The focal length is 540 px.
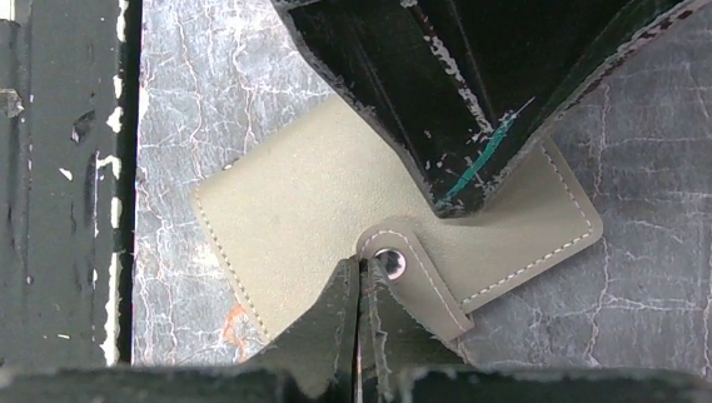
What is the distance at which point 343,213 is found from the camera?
16.5 centimetres

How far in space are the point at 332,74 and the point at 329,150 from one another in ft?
0.207

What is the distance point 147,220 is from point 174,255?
17 mm

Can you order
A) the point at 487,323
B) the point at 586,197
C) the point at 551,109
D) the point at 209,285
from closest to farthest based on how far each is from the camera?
the point at 551,109 < the point at 586,197 < the point at 487,323 < the point at 209,285

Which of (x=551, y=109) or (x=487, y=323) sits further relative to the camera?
(x=487, y=323)

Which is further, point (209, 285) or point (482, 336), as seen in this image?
point (209, 285)

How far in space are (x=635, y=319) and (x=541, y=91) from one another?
0.094 m

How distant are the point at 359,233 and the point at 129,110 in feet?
0.328

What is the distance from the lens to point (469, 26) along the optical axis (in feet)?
0.326

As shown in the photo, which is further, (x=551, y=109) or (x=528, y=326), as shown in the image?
(x=528, y=326)

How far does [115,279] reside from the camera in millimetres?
202

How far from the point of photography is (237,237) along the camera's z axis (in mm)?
173

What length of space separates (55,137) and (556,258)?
0.183m

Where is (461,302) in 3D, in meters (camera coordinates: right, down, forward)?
(0.030, 0.029, 0.156)

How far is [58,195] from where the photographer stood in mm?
206

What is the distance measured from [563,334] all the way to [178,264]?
0.438 feet

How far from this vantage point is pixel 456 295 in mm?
155

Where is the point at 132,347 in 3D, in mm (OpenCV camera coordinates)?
(-84, 55, 202)

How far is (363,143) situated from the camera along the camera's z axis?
6.49 inches

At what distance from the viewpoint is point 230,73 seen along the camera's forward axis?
18.9cm

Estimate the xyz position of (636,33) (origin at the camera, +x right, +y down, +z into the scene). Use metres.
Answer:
(0.043, -0.026, 0.083)

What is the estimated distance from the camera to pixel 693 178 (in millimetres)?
157

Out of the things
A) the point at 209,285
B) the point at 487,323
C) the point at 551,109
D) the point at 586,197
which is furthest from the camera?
the point at 209,285
